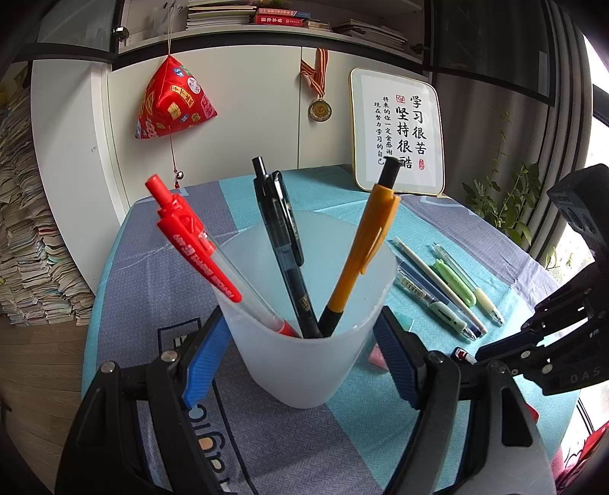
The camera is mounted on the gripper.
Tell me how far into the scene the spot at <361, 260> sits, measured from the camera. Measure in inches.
4.0 inches.
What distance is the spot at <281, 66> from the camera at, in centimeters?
46.9 centimeters.
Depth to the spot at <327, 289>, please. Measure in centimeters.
13.9 centimeters.
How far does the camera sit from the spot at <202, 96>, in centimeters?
39.8 centimeters.
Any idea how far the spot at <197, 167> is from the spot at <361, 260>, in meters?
0.585 meters.
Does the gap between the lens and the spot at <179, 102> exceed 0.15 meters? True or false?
True.
